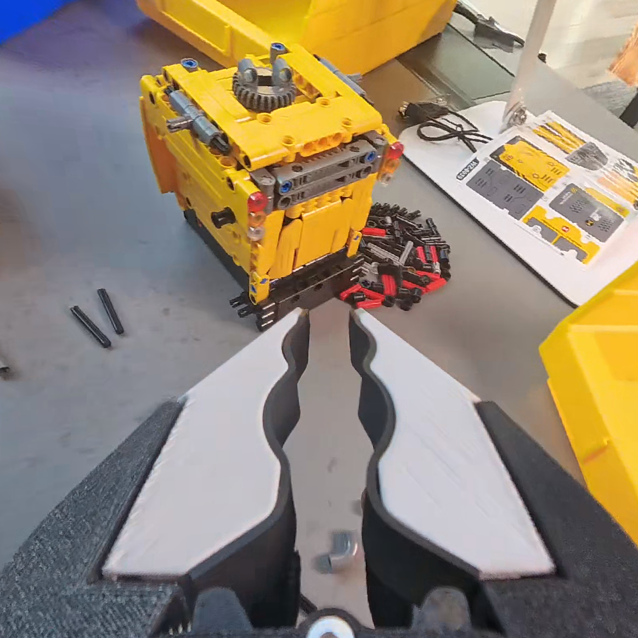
viewer distance to the instruction sheet at column 555, row 184:
14.3 inches
depth reading for the yellow brick-built model at column 270, row 167:
7.6 inches
pixel column 620, row 102 camera distance:
81.2 inches
pixel column 509, row 229 distance to camera:
13.3 inches
